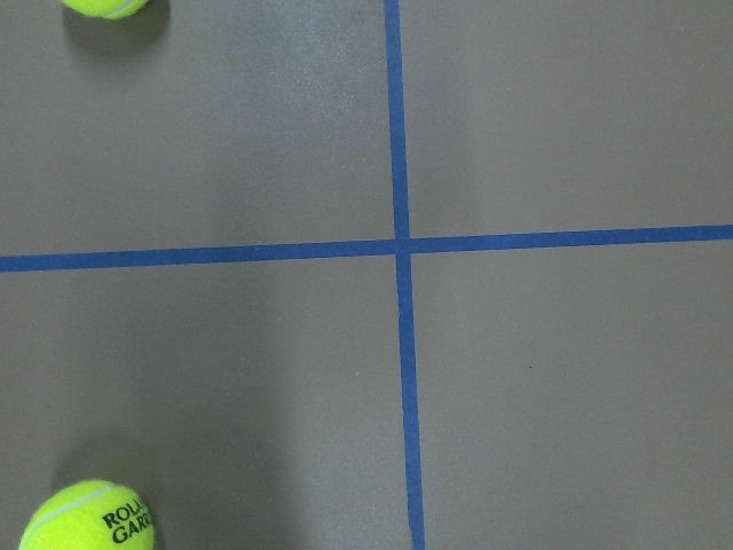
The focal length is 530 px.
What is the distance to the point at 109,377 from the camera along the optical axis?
0.337m

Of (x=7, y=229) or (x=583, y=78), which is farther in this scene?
(x=583, y=78)

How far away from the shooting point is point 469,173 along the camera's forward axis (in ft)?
1.160

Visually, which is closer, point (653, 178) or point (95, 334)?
point (95, 334)

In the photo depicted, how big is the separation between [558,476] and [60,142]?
0.392 metres

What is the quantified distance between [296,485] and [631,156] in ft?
1.029

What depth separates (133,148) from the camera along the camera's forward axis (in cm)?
34.2

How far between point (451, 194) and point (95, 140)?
23.5 centimetres

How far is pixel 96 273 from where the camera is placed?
1.111ft

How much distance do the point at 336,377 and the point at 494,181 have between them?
0.167 meters

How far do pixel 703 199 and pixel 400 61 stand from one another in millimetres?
228

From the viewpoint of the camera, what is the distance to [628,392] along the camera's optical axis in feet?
1.163

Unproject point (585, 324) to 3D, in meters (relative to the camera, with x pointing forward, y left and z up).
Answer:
(0.355, -0.147, -0.035)

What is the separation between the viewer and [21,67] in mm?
340

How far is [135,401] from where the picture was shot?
1.107 feet

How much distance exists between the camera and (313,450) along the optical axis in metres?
0.342

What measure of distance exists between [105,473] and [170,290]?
12.3cm

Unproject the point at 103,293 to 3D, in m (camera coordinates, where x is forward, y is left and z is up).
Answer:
(0.339, 0.169, -0.013)

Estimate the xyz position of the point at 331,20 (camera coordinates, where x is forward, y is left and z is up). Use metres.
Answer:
(0.352, 0.023, 0.169)

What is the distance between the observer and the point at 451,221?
0.352m

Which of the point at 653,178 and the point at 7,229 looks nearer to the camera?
the point at 7,229
